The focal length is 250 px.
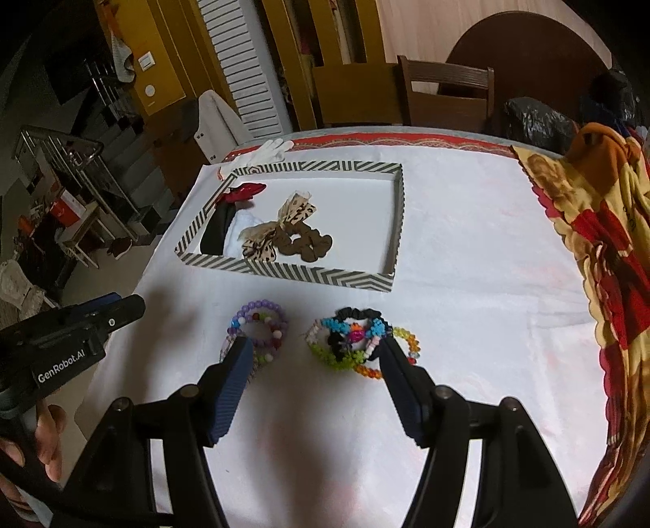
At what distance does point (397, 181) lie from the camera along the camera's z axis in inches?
14.97

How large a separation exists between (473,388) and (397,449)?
0.316 feet

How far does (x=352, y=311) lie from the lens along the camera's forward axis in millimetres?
261

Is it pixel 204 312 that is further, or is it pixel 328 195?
pixel 328 195

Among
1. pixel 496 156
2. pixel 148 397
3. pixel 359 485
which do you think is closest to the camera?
pixel 359 485

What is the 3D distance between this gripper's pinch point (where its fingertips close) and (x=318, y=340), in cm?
13.6

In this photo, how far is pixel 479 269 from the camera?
266mm

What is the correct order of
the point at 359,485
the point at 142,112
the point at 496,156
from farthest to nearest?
1. the point at 142,112
2. the point at 496,156
3. the point at 359,485

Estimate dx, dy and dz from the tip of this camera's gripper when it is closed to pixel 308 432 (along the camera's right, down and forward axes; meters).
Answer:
(-0.006, 0.114, 0.079)

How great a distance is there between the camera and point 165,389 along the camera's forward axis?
0.259m

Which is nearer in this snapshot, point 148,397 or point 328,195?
point 148,397

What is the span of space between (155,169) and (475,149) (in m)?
2.778

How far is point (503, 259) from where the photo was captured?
26.5 cm

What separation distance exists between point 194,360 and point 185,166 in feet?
3.493

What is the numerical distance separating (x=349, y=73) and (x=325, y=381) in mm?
1023

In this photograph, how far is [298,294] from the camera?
0.302 m

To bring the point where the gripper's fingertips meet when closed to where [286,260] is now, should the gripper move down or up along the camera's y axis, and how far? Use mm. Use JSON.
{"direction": "up", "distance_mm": 60}

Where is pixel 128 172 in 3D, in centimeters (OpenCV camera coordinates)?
(-191.1, -108.9, 185.9)

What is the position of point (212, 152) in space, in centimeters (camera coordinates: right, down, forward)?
(-45.0, -55.6, 94.3)

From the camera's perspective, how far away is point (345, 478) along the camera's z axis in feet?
0.575

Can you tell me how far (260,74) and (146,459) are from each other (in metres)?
1.216

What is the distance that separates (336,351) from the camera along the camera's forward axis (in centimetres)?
24.4

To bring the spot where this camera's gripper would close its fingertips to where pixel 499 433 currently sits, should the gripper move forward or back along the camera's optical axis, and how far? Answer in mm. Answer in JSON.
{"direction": "back", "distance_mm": 79}

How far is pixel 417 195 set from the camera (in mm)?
364

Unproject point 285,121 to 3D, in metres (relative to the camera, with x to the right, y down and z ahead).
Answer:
(-0.142, -0.778, 1.057)

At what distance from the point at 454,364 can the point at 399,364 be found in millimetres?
173

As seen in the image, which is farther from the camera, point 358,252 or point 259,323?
point 358,252
